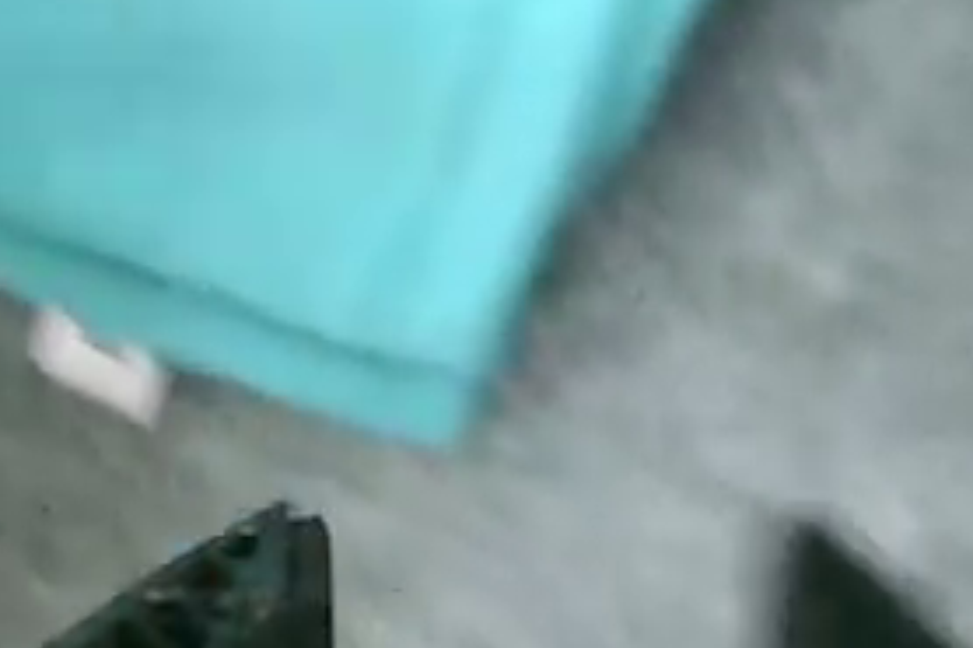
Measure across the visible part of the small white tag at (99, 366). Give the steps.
Physical size ≈ 1.8 cm
Endpoints: (28, 331), (162, 398)
Size in the image = sqrt((162 - 28)^2 + (398 - 331)^2) = 150 px
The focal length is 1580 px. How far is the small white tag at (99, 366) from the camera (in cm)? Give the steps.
Depth = focal length * physical size / size in the image = 1580 * 1.8 / 150 = 19.0 cm
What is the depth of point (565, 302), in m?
0.181
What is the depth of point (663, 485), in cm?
18.5
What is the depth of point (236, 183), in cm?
18.5
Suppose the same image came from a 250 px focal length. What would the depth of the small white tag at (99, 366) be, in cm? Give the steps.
Depth = focal length * physical size / size in the image = 250 * 1.8 / 150 = 3.0 cm
